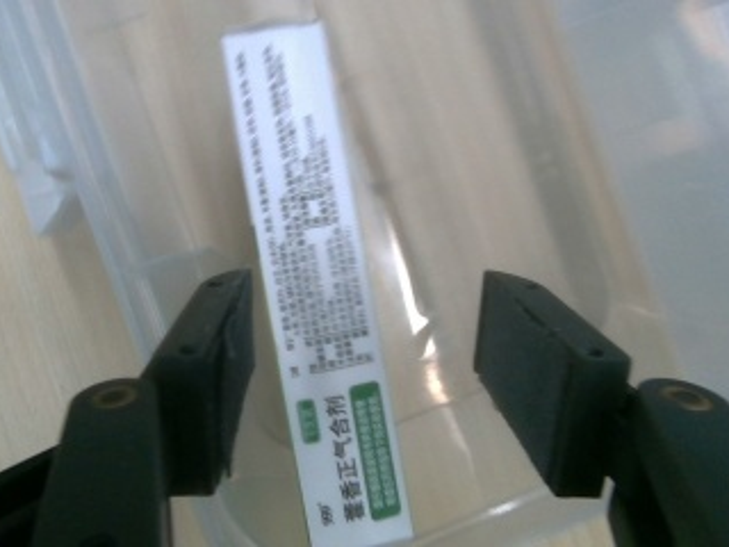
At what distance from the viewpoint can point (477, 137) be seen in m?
0.240

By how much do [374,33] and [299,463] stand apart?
0.194 meters

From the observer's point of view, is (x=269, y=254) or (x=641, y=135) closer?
(x=269, y=254)

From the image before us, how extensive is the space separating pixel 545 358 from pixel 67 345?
20.4 cm

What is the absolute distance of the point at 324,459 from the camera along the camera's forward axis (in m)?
0.129

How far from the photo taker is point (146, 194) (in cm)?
21.4

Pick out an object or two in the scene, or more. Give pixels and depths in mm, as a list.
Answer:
- box (313,283): 130 mm

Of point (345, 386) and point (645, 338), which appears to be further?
point (645, 338)

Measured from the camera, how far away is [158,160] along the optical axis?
21.5cm

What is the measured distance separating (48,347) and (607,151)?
0.904ft

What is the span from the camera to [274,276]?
0.422 feet

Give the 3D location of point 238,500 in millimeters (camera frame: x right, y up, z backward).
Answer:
(-57, -102, -219)

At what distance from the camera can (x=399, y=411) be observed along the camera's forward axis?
0.230m

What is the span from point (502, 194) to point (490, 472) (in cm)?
13.1

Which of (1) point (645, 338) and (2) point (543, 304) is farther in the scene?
(1) point (645, 338)

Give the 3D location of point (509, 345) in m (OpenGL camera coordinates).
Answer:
(0.026, -0.013, -0.093)

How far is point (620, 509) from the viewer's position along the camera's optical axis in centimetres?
7.2

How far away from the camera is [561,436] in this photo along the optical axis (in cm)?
7.7
